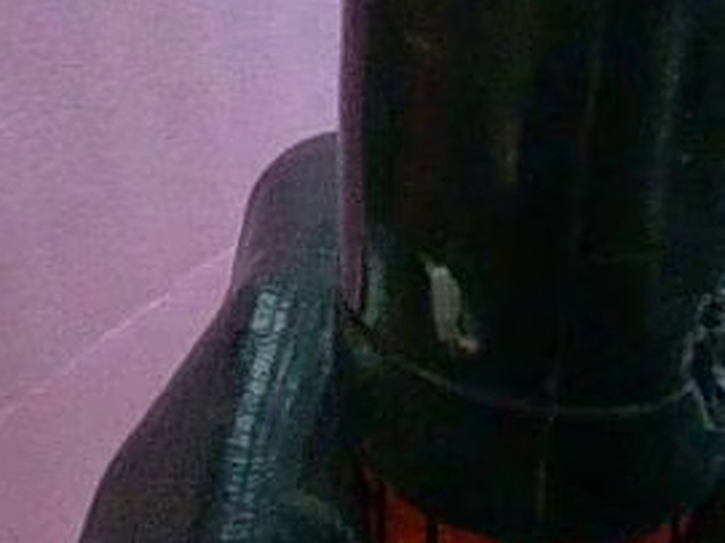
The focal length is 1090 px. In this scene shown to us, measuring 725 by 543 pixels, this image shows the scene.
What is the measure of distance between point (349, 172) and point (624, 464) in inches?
0.86

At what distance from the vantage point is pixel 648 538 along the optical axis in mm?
63

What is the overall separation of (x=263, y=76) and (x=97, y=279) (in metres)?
0.085

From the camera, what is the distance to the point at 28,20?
285mm

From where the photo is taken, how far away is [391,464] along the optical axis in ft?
0.208

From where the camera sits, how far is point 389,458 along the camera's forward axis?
0.208 feet

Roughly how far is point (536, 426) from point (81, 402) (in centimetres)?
32.0

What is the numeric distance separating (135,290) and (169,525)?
0.305 metres

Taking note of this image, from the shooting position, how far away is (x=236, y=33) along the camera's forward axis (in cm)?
34.4

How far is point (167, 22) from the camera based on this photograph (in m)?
0.321

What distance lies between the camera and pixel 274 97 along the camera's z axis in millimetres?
369

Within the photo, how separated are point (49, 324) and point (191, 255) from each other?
54 millimetres

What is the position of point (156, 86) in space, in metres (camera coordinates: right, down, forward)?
(-0.062, -0.056, 0.329)

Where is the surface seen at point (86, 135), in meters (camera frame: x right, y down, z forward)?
(-0.079, -0.039, 0.316)

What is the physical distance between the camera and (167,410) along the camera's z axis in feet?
0.217

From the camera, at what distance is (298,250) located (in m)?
0.074

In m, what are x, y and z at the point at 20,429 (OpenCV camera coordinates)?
(-0.105, 0.048, 0.347)

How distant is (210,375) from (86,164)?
0.875 ft
